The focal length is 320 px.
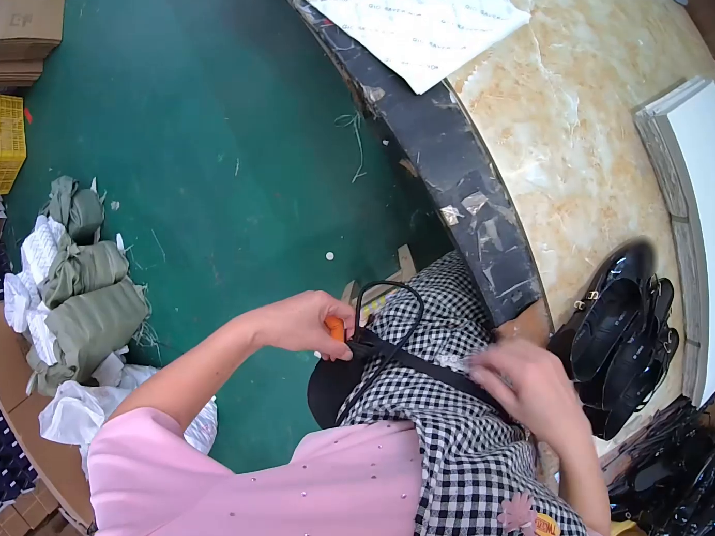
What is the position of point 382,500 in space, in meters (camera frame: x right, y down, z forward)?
(0.018, 0.140, 0.153)

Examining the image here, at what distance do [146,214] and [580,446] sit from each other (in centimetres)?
152.4

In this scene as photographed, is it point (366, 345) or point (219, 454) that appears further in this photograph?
point (219, 454)

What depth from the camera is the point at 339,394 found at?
380 mm

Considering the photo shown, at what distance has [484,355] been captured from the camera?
312mm

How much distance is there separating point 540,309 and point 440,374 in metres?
0.162

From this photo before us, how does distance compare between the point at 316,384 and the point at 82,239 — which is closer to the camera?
the point at 316,384

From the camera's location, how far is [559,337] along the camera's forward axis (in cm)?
35.1

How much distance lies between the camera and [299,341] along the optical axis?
0.331 metres

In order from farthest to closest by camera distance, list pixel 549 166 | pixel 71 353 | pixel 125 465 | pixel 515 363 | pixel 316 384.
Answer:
pixel 71 353
pixel 316 384
pixel 549 166
pixel 515 363
pixel 125 465

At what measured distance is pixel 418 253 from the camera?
1067 mm

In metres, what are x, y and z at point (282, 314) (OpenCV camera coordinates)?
(-0.080, 0.049, 0.330)

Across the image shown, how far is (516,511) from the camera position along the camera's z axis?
5.42 inches

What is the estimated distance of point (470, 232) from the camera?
361mm

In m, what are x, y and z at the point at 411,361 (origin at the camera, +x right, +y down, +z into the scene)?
(0.066, 0.113, 0.369)

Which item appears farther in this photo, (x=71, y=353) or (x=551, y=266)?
(x=71, y=353)

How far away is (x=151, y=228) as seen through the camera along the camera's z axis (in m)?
1.158

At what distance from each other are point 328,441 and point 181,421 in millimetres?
152

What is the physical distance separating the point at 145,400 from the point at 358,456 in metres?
0.209

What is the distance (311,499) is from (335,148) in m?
1.054

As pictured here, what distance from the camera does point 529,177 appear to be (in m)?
0.333

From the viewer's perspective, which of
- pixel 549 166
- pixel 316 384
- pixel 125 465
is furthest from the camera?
pixel 316 384

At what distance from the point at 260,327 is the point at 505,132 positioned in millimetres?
355
